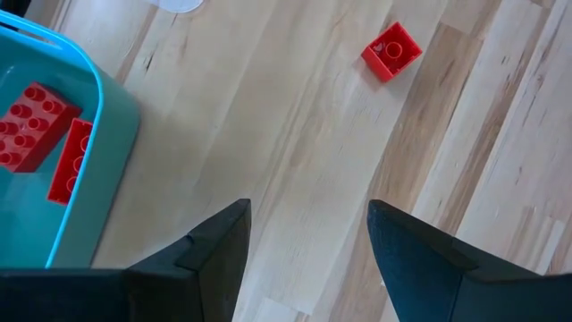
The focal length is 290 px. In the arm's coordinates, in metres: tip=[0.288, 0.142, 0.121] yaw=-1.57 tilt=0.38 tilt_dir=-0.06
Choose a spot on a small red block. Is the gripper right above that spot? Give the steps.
Small red block: at (70, 161)
Going straight down, the gripper lands at: (297, 191)
Gap right in the image ~ -0.173 m
Gap up in the image ~ 0.025 m
Image right, in the arm's axes = (cos(yaw), sin(yaw)) = (cos(-1.57), sin(-1.57)) = (0.001, -1.000)
Image up, in the arm's axes = (-sin(yaw), cos(yaw)) = (1.000, 0.001)
Move = gap right * image right + gap up * image up = -0.173 * (0.001, -1.000) + 0.025 * (1.000, 0.001) = (0.025, 0.173) m
New position = tip + move = (0.288, 0.142) + (0.025, 0.173) = (0.313, 0.315) m
Distance to move = sqrt(0.025**2 + 0.173**2) = 0.175 m
Lined up (within 0.02 m)? 0.175 >= 0.02, so no
